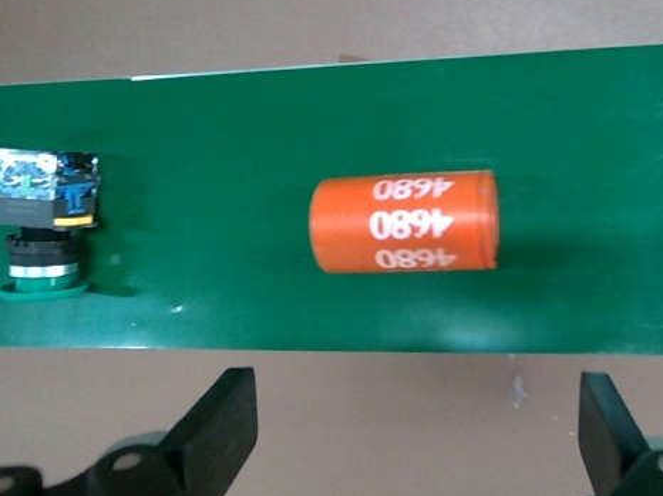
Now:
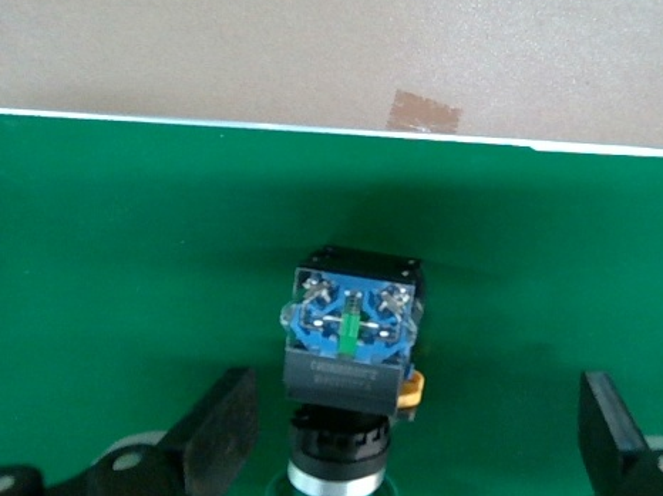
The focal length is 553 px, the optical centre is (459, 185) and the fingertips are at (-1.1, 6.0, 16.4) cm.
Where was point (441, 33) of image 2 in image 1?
[365, 12]
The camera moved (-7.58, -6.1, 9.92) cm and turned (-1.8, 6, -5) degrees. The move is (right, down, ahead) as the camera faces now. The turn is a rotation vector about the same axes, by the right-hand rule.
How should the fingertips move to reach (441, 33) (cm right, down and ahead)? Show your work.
Same point in image 1: (365, 12)
Lens distortion: small
With the camera's turn undone = (365, 12) rotated by (1.8, -6, 5) degrees = (320, -22)
Disparity in x = 320 - 441 = -121 px
Pixels from centre = 320 - 459 = -139 px
Depth = (focal length × move right - pixels from centre × move ahead) / disparity = (553 × (-7.58) - (-139) × 9.92) / (-121) = (-4191.74 - (-1378.88)) / (-121) = -2812.86 / (-121) = 23.2 cm
Right of the camera = (x - centre x) × depth / focal length = (441 - 459) × 23.2 / 553 = -0.8 cm
Down from the camera = (y - centre y) × depth / focal length = (33 - 185) × 23.2 / 553 = -6.4 cm
From the fingertips = (right, down, depth) - fingertips = (-0.8, -6.4, 23.2) - (-1.1, 6.0, 16.4) = (0.3, -12.4, 6.8) cm
If I closed now, would that point be between the fingertips? no
